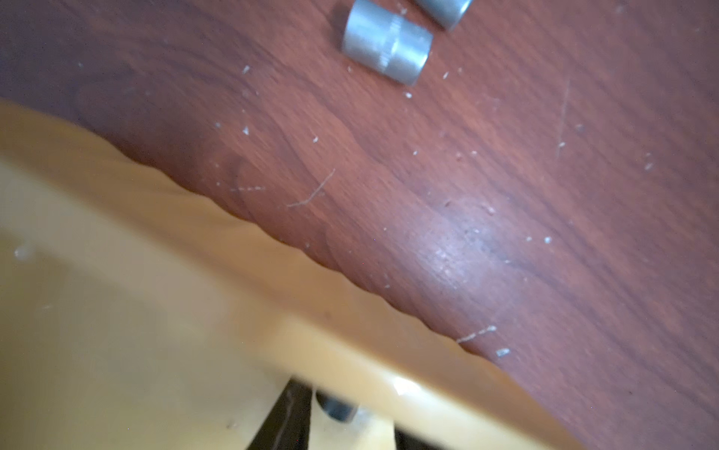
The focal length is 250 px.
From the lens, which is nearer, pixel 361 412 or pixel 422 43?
pixel 422 43

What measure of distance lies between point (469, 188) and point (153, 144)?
4.38 inches

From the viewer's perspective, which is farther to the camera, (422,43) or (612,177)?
(612,177)

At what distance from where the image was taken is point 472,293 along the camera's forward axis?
100mm

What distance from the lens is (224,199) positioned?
0.089 meters

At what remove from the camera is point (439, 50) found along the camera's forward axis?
0.084m

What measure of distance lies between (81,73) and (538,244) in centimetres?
16.8

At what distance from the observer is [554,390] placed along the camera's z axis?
0.363 ft

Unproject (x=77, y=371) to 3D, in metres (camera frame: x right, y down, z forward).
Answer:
(-0.103, 0.050, 0.093)

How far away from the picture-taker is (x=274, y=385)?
0.099 metres

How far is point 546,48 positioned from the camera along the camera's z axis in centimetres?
8.6

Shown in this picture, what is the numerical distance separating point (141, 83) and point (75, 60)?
0.020 m

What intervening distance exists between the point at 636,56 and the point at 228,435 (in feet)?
0.662

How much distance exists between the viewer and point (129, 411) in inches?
3.82

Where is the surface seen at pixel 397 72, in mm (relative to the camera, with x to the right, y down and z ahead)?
(13, -44, 77)

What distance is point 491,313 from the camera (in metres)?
0.102

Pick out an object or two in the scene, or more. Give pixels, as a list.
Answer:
- small grey socket [336, 407]
